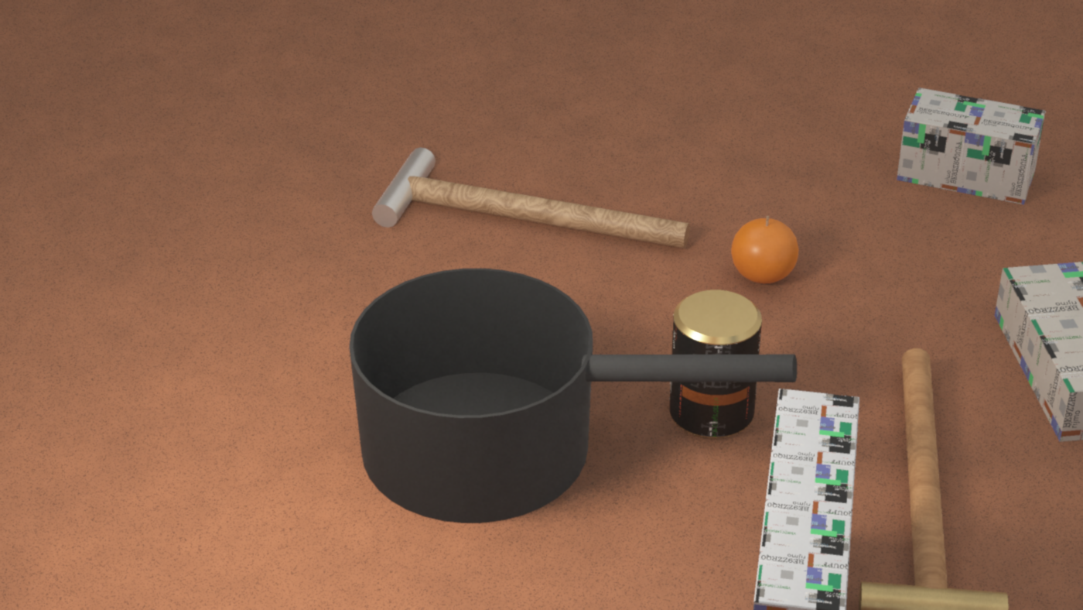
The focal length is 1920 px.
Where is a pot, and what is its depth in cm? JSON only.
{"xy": [490, 369], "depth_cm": 171.5}
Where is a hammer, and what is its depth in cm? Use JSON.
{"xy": [924, 512], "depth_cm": 153.9}
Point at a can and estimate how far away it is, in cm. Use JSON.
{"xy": [715, 335], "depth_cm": 158.7}
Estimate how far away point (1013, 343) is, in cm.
174.1
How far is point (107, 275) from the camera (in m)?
1.85
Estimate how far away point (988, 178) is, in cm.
193.3
